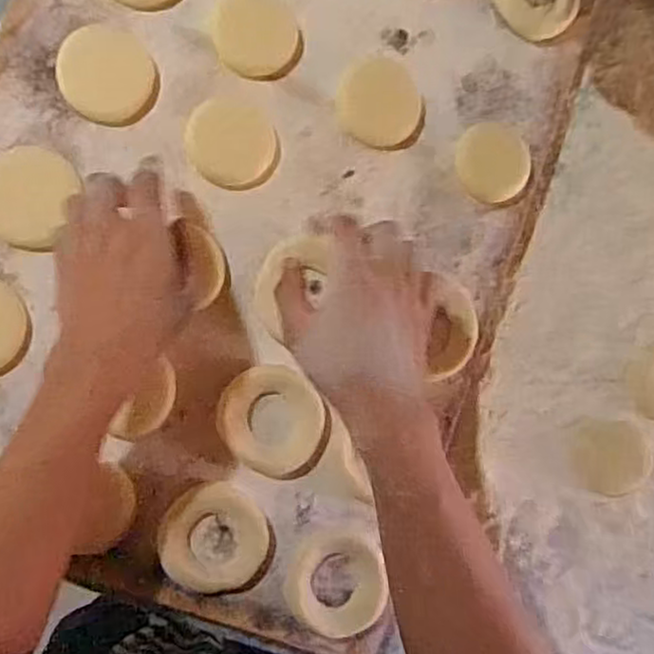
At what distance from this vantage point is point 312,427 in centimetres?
53.1

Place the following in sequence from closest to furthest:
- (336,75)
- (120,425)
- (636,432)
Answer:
1. (120,425)
2. (336,75)
3. (636,432)

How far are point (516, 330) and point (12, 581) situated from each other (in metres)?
0.434

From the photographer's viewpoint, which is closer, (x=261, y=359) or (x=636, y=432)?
(x=261, y=359)

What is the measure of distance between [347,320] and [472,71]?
0.285 meters

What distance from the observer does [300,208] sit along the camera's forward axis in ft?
1.824

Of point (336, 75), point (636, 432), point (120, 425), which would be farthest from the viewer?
point (636, 432)

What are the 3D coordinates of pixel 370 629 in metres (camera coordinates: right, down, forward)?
(0.034, 0.236, 0.540)

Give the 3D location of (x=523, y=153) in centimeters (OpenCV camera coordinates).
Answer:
(16.0, -14.1, 60.7)

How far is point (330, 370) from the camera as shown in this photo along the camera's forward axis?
1.424 ft

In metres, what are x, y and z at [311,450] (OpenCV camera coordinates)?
(-0.012, 0.093, 0.530)

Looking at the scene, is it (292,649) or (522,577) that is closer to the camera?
(292,649)

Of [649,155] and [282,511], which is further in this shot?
[649,155]

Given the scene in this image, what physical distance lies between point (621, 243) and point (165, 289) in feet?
1.383

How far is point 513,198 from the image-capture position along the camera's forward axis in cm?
60.1

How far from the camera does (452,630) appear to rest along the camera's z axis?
17.23 inches

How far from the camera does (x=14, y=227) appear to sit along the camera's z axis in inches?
19.75

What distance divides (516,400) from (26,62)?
1.536 ft

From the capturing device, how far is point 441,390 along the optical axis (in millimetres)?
556

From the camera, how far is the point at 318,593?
1.722 ft

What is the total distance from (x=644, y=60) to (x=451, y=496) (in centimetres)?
45.0

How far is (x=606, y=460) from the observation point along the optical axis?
625mm
